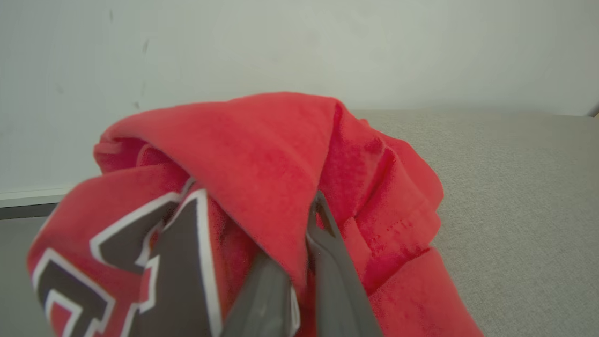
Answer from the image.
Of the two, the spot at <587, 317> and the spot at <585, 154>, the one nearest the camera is the spot at <587, 317>.
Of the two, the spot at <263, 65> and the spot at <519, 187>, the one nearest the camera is the spot at <519, 187>.
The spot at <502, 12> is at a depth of 38.8 cm.
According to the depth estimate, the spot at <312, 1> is 35.0 cm from the camera.
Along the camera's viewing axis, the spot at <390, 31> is 39.1 cm out.
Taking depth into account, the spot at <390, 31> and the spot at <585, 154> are 30.6 cm apart.
